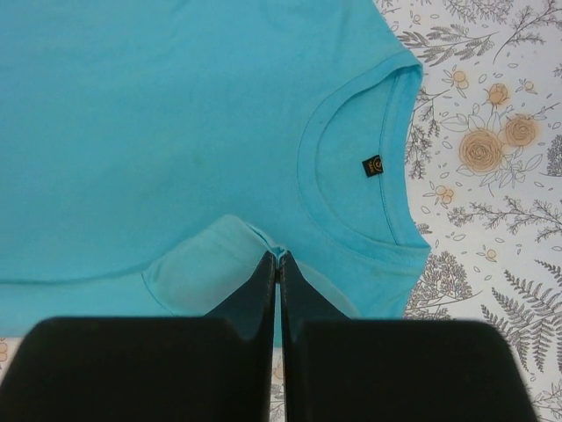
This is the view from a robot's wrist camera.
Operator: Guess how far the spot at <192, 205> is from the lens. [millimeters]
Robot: About 311 millimetres.
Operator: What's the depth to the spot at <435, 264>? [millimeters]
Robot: About 306 millimetres.
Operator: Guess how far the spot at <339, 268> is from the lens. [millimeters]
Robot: About 305 millimetres.
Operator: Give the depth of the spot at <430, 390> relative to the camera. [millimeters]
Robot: About 30 millimetres.
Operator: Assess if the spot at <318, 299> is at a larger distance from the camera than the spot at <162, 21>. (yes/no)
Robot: No.
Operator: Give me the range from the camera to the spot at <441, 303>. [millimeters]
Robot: About 303 millimetres.
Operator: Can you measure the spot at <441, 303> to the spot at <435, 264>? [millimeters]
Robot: About 35 millimetres.
